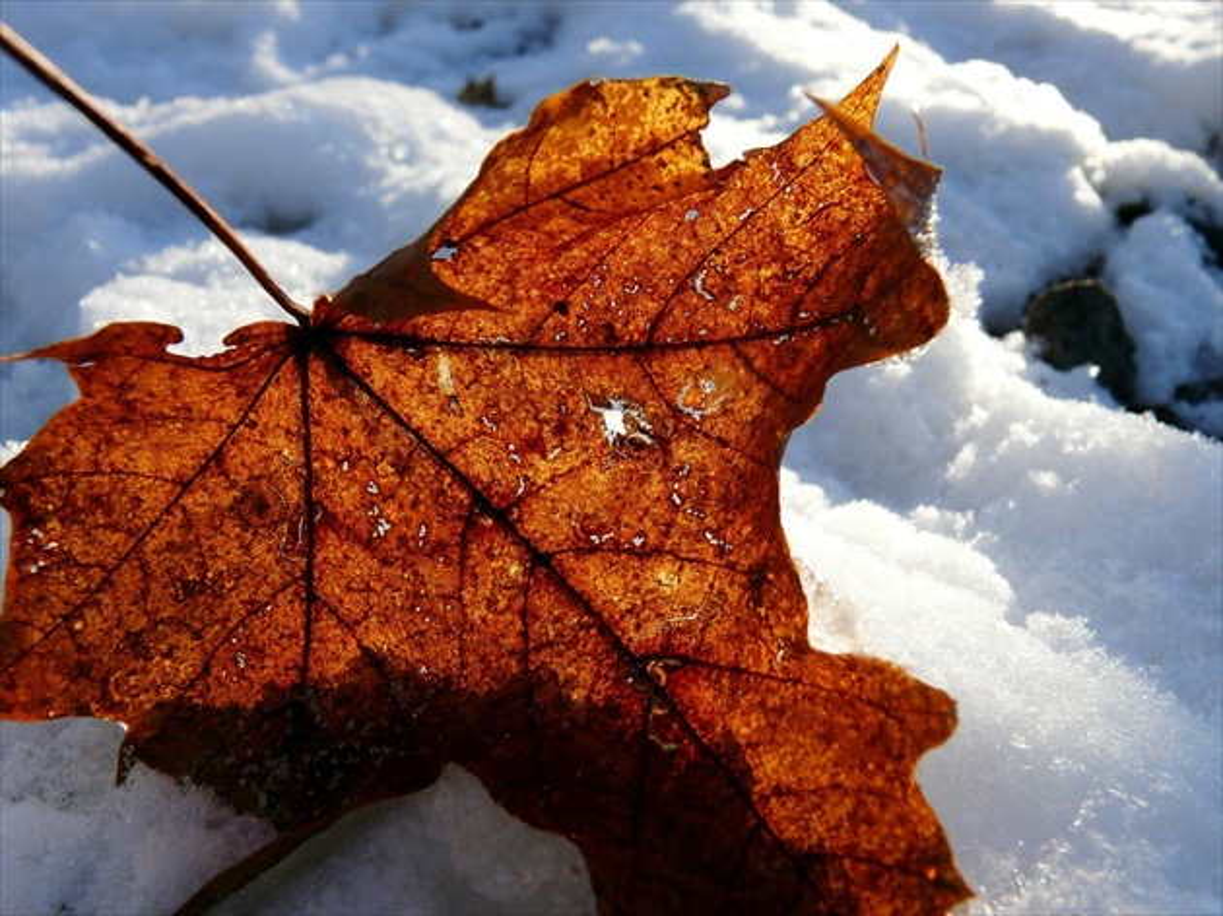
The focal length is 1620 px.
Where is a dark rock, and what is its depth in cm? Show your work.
Pixel: (1084, 332)
Opposite edges: (1043, 292), (1132, 383)
Size in the image = √((1132 - 1043)² + (383 - 292)²) = 127 px
Actual size ≈ 2.3 cm
Distance = focal length · actual size / size in the image = 1620 · 2.3 / 127 = 29.3 cm
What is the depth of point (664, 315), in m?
0.164
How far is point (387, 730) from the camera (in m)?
0.166
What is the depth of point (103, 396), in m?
0.161
